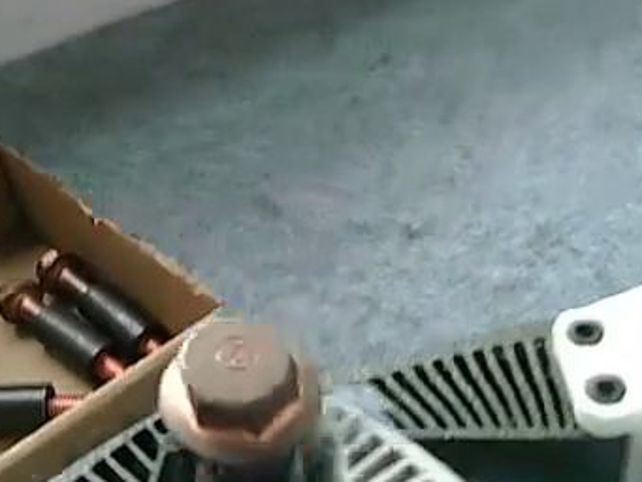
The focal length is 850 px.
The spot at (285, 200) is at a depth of 394 millimeters.
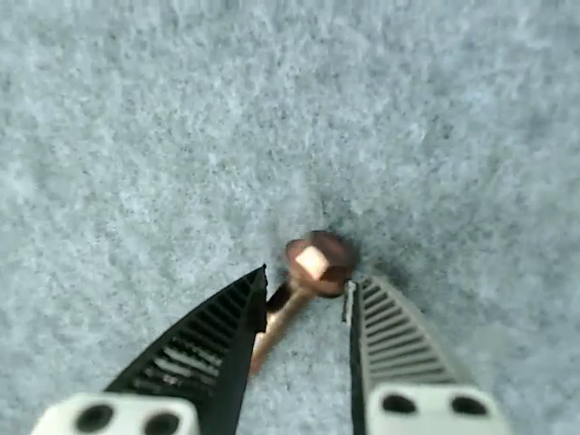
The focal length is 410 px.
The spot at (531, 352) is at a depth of 121 millimeters.
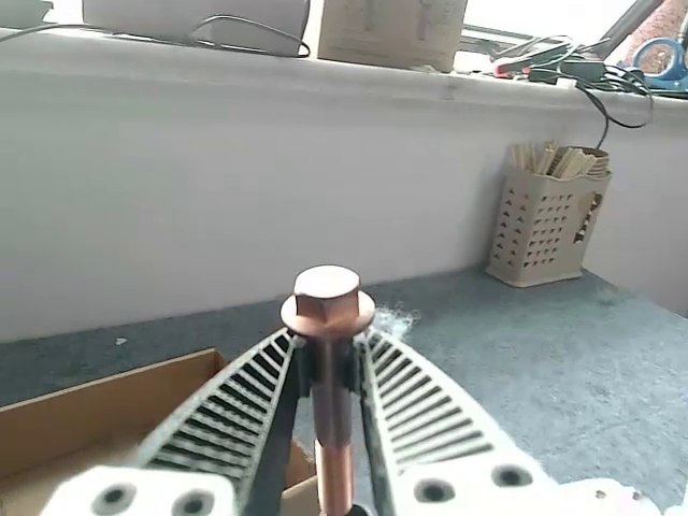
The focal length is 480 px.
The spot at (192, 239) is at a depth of 489 millimeters.
